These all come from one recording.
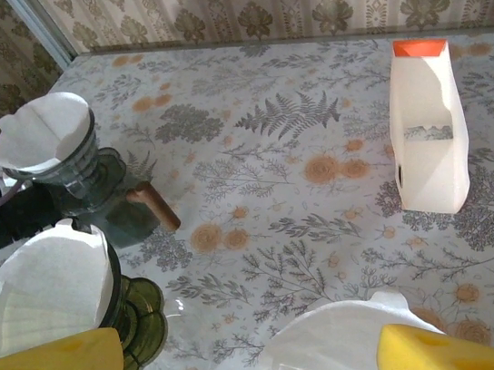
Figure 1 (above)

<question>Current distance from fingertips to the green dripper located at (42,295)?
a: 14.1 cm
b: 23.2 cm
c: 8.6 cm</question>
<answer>b: 23.2 cm</answer>
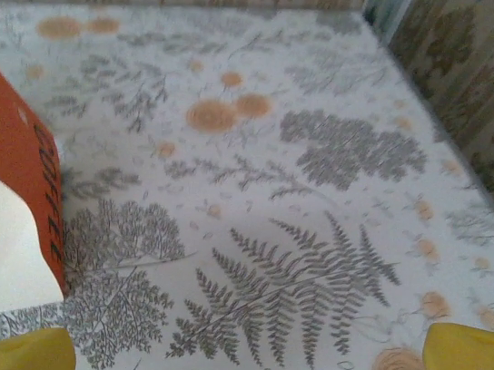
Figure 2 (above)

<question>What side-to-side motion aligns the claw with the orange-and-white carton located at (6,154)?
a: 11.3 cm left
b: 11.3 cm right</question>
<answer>a: 11.3 cm left</answer>
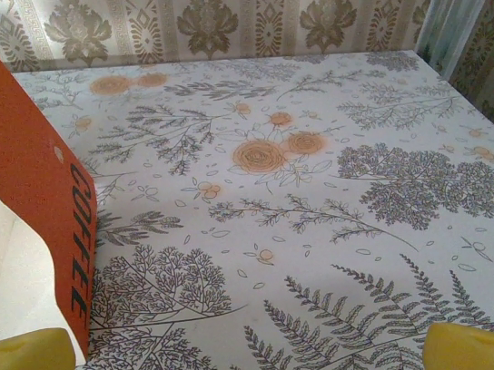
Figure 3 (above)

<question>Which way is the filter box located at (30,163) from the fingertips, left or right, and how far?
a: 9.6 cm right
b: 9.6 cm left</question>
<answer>b: 9.6 cm left</answer>
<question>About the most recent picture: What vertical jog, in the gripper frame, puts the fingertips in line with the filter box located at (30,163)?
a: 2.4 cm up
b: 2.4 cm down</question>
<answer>a: 2.4 cm up</answer>
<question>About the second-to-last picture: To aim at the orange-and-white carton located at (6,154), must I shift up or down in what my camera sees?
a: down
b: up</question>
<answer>b: up</answer>
